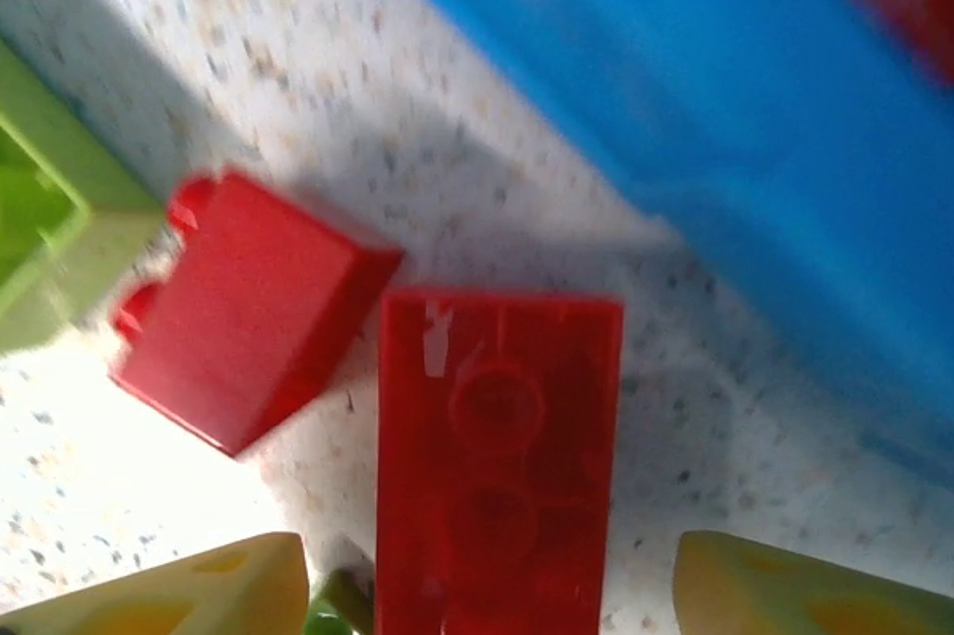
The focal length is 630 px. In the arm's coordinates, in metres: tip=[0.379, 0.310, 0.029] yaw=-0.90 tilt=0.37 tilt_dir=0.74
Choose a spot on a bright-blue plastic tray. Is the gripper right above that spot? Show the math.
Bright-blue plastic tray: at (720, 77)
Going straight down, the gripper lands at: (488, 562)
Gap right in the image ≈ 0.018 m
Gap up in the image ≈ 0.057 m
Image right, in the arm's axes = (cos(yaw), sin(yaw)) = (cos(-0.90), sin(-0.90)) = (0.622, -0.783)
Image up, in the arm's axes = (-sin(yaw), cos(yaw)) = (0.783, 0.622)
Move = gap right × image right + gap up × image up = 0.018 × (0.622, -0.783) + 0.057 × (0.783, 0.622) = (0.056, 0.021) m
New position = tip + move = (0.379, 0.310) + (0.056, 0.021) = (0.435, 0.331) m
Length of the move = √(0.056² + 0.021²) = 0.060 m
Lined up (within 0.02 m)? 0.060 ≥ 0.02, so no
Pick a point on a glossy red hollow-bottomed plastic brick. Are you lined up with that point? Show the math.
Glossy red hollow-bottomed plastic brick: at (500, 383)
Going straight down, the gripper lands at: (488, 562)
Gap right in the image ≈ 0.002 m
Gap up in the image ≈ 0.028 m
Image right, in the arm's axes = (cos(yaw), sin(yaw)) = (cos(-0.90), sin(-0.90)) = (0.622, -0.783)
Image up, in the arm's axes = (-sin(yaw), cos(yaw)) = (0.783, 0.622)
Move = gap right × image right + gap up × image up = 0.002 × (0.622, -0.783) + 0.028 × (0.783, 0.622) = (0.023, 0.016) m
New position = tip + move = (0.379, 0.310) + (0.023, 0.016) = (0.402, 0.326) m
Length of the move = √(0.023² + 0.016²) = 0.028 m
Lined up (within 0.02 m)? 0.028 ≥ 0.02, so no
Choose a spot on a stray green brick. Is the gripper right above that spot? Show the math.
Stray green brick: at (59, 219)
Going straight down, the gripper lands at: (488, 562)
Gap right in the image ≈ -0.059 m
Gap up in the image ≈ 0.051 m
Image right, in the arm's axes = (cos(yaw), sin(yaw)) = (cos(-0.90), sin(-0.90)) = (0.622, -0.783)
Image up, in the arm's axes = (-sin(yaw), cos(yaw)) = (0.783, 0.622)
Move = gap right × image right + gap up × image up = -0.059 × (0.622, -0.783) + 0.051 × (0.783, 0.622) = (0.003, 0.078) m
New position = tip + move = (0.379, 0.310) + (0.003, 0.078) = (0.382, 0.388) m
Length of the move = √(0.003² + 0.078²) = 0.078 m
Lined up (within 0.02 m)? 0.078 ≥ 0.02, so no
